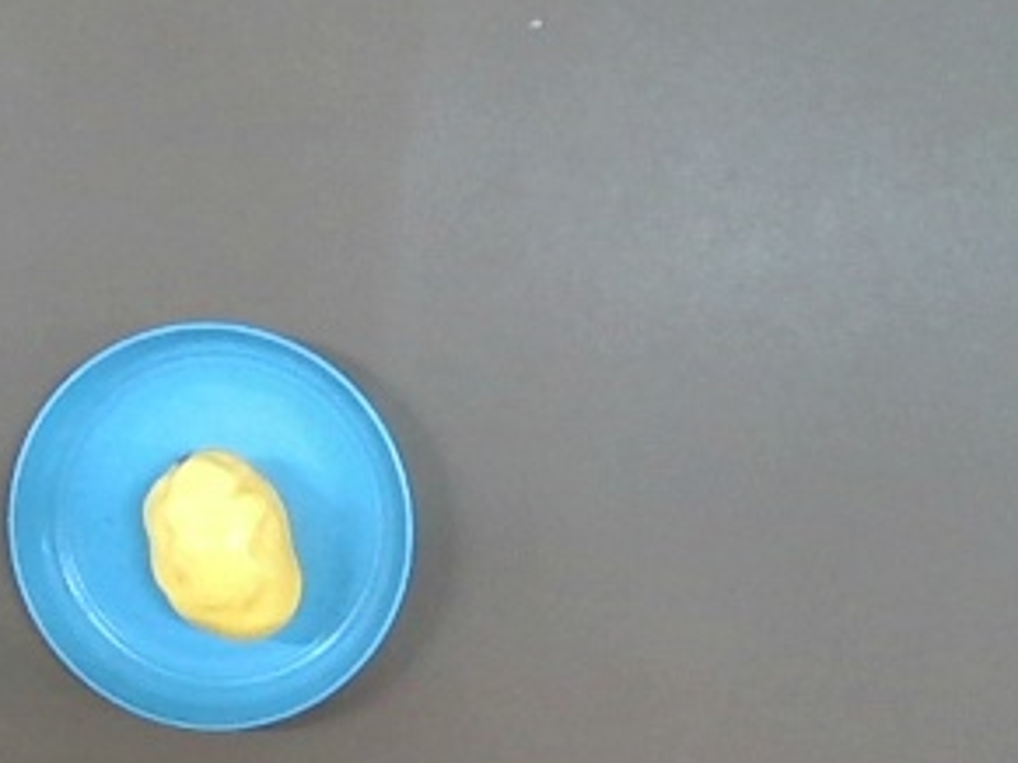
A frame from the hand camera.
In camera coordinates, the yellow potato seen at 218,537 has a depth of 62.0 cm.
To fit around the blue plate seen at 173,390, the fingers should spread 19.8 cm.
To grasp the yellow potato seen at 218,537, the gripper must open about 6.7 cm.
The distance between the lens and the blue plate seen at 173,390 is 65.9 cm.
